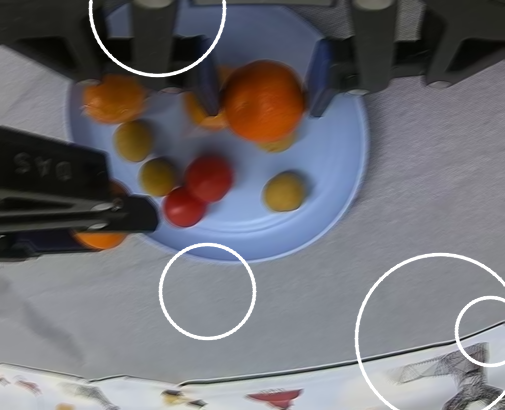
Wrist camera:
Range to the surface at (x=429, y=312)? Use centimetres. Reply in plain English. From where the picture was taken, the surface at (x=429, y=312) is about 32 centimetres away.
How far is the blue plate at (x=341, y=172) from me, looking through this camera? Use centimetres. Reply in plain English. The blue plate at (x=341, y=172) has a depth from the camera of 24 centimetres.
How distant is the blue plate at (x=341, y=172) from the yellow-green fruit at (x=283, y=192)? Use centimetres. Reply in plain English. The actual distance between the yellow-green fruit at (x=283, y=192) and the blue plate at (x=341, y=172) is close to 4 centimetres.
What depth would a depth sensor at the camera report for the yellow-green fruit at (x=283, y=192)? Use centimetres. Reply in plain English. In camera coordinates, the yellow-green fruit at (x=283, y=192) has a depth of 25 centimetres.
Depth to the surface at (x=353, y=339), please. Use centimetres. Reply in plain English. The surface at (x=353, y=339) sits 36 centimetres from the camera.
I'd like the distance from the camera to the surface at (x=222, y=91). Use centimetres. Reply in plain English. The z-distance from the camera to the surface at (x=222, y=91) is 15 centimetres.
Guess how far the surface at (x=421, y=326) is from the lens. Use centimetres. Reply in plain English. From the look of it, the surface at (x=421, y=326) is 33 centimetres from the camera.
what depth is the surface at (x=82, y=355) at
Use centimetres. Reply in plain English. The surface at (x=82, y=355) sits 47 centimetres from the camera.
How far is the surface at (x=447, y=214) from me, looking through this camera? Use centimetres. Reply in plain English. The surface at (x=447, y=214) has a depth from the camera of 26 centimetres.
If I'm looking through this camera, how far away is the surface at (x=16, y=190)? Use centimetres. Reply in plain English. In this image, the depth of the surface at (x=16, y=190) is roughly 9 centimetres.
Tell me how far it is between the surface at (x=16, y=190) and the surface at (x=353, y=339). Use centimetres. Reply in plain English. The surface at (x=16, y=190) and the surface at (x=353, y=339) are 35 centimetres apart.
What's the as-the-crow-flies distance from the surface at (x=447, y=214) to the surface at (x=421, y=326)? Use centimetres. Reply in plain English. From the surface at (x=447, y=214) to the surface at (x=421, y=326) it is 14 centimetres.
